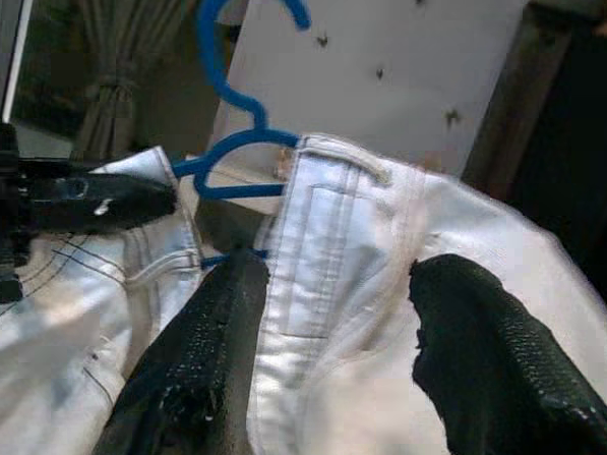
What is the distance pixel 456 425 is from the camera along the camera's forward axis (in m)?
0.076

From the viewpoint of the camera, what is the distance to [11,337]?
0.176m

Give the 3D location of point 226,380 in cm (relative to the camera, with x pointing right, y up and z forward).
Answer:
(-1.2, -2.4, 6.5)

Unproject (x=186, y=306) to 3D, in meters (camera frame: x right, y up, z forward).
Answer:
(-0.022, -0.015, 0.076)

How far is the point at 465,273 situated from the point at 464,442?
0.031 metres

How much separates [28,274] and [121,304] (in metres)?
0.041

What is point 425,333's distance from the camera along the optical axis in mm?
95

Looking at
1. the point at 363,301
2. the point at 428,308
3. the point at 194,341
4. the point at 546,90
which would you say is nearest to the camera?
the point at 194,341

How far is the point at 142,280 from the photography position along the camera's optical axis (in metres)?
0.206

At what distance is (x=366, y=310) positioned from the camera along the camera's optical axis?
6.84 inches

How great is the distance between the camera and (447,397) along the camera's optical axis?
0.263ft

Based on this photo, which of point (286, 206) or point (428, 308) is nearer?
point (428, 308)

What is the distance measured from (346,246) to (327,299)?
0.024m

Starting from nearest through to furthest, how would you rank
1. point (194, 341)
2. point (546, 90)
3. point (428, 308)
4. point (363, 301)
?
point (194, 341), point (428, 308), point (363, 301), point (546, 90)

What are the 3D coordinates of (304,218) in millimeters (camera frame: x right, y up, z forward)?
(0, 4, 186)

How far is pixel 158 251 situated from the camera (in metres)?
0.206

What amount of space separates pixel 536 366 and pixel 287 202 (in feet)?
0.464

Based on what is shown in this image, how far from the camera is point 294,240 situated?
0.185m

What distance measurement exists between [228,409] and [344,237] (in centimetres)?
12.1

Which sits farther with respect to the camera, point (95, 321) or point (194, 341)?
point (95, 321)

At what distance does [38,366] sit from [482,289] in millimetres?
192

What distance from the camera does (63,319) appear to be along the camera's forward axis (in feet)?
0.605

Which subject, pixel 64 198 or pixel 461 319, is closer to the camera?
pixel 461 319
